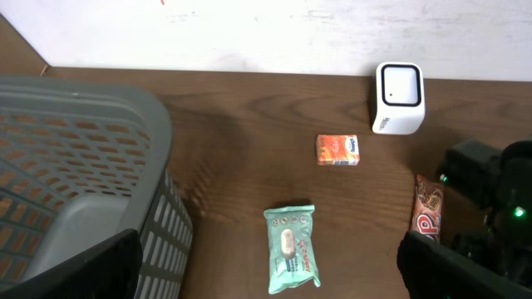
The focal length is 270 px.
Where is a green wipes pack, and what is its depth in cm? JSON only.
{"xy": [293, 262], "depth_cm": 39.9}
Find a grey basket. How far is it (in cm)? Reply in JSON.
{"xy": [87, 188], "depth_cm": 44.2}
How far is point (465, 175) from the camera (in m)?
0.317
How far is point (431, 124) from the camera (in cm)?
55.6
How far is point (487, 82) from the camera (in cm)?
60.8
